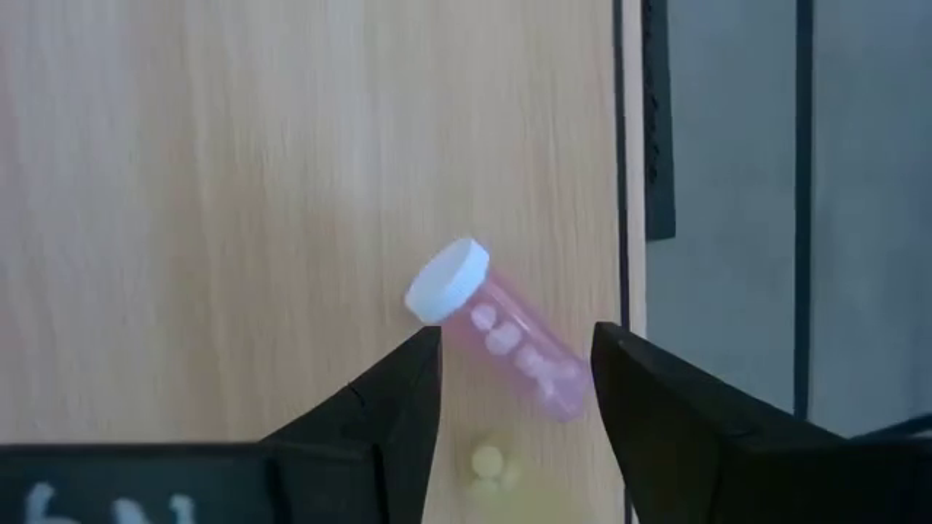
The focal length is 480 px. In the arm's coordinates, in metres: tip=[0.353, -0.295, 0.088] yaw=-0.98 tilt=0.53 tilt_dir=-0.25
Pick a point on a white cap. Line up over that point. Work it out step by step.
White cap: at (452, 277)
Going straight down, the gripper lands at: (452, 320)
Error right in the image ≈ -0.001 m
Error up in the image ≈ 0.014 m
Image right, in the arm's axes = (cos(yaw), sin(yaw)) = (cos(-0.98), sin(-0.98)) = (0.557, -0.830)
Image up, in the arm's axes = (-sin(yaw), cos(yaw)) = (0.830, 0.557)
Move = error right × image right + error up × image up = -0.001 × (0.557, -0.830) + 0.014 × (0.830, 0.557) = (0.011, 0.009) m
Target = tip + move = (0.353, -0.295) + (0.011, 0.009) = (0.364, -0.286) m
Length of the move = √(0.011² + 0.009²) = 0.014 m
Lined up to begin with (within 0.02 m)? 0.014 < 0.02, so yes
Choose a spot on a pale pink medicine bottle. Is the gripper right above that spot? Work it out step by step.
Pale pink medicine bottle: at (542, 363)
Going straight down, the gripper lands at: (452, 320)
Error right in the image ≈ 0.033 m
Error up in the image ≈ -0.016 m
Image right, in the arm's axes = (cos(yaw), sin(yaw)) = (cos(-0.98), sin(-0.98)) = (0.557, -0.830)
Image up, in the arm's axes = (-sin(yaw), cos(yaw)) = (0.830, 0.557)
Move = error right × image right + error up × image up = 0.033 × (0.557, -0.830) + (-0.016) × (0.830, 0.557) = (0.005, -0.036) m
Target = tip + move = (0.353, -0.295) + (0.005, -0.036) = (0.358, -0.331) m
Length of the move = √(0.005² + (-0.036)²) = 0.036 m
Lined up (within 0.02 m)? 0.036 ≥ 0.02, so no
